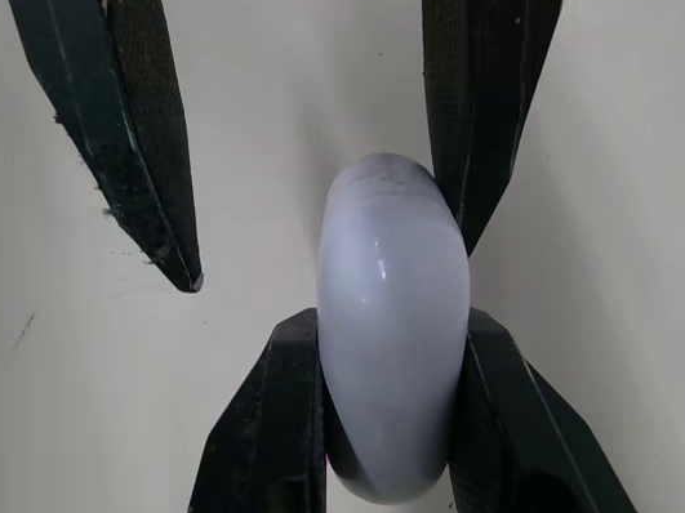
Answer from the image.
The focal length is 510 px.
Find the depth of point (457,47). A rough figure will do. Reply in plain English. In this image, the depth of point (457,47) is roughly 7 centimeters.
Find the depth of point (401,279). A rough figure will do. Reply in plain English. In this image, the depth of point (401,279) is roughly 6 centimeters.
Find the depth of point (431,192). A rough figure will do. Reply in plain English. In this image, the depth of point (431,192) is roughly 8 centimeters.
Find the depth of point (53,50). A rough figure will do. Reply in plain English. In this image, the depth of point (53,50) is roughly 7 centimeters.
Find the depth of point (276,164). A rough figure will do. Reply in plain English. In this image, the depth of point (276,164) is roughly 20 centimeters.
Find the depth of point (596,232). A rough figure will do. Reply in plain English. In this image, the depth of point (596,232) is roughly 19 centimeters.
